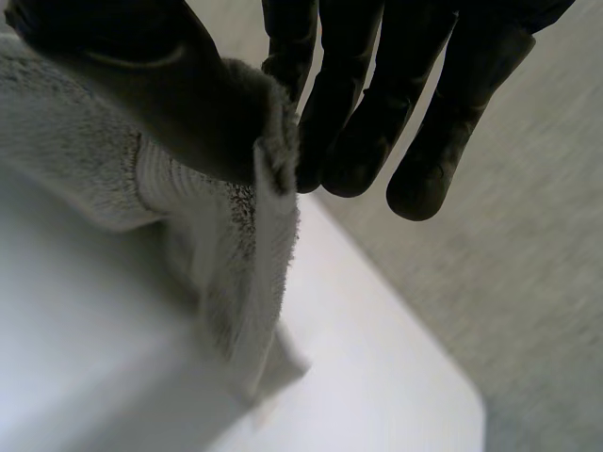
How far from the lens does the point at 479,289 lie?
2.141ft

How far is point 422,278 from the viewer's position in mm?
697

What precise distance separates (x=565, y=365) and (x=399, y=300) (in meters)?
0.282

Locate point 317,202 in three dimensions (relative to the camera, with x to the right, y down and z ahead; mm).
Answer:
(39, -41, 767)

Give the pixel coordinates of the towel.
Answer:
(235, 234)

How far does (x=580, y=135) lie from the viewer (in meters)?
0.545

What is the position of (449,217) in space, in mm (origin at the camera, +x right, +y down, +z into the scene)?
(268, -10, 655)

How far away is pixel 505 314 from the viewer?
2.095ft

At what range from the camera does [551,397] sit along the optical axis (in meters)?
0.625

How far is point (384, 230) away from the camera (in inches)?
28.19

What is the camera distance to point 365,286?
0.675 meters

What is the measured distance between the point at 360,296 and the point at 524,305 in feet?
0.903

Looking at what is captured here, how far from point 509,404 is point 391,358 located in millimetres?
265

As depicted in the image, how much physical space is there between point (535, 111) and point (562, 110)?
35mm

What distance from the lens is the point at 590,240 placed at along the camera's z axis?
563mm
